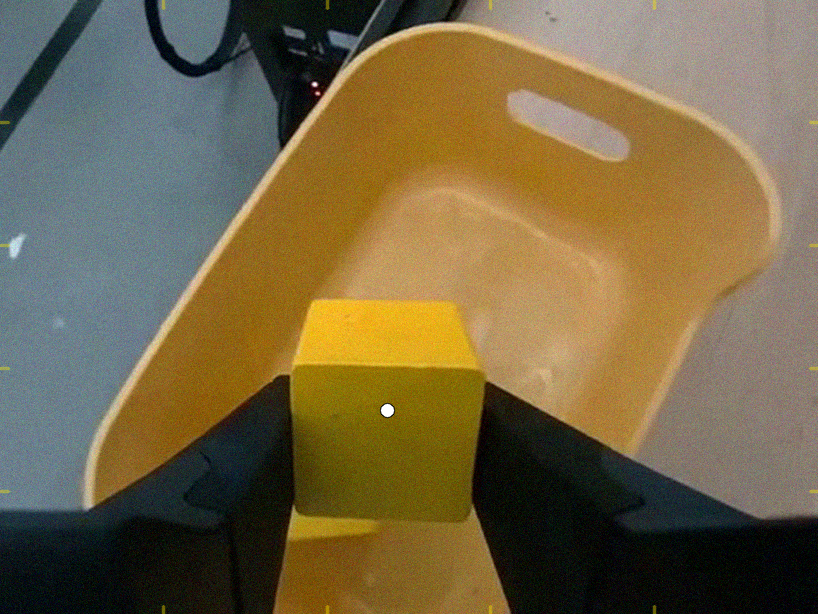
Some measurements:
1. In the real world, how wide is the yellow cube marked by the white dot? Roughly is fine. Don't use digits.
one inch
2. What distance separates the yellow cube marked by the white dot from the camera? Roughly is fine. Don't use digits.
three inches
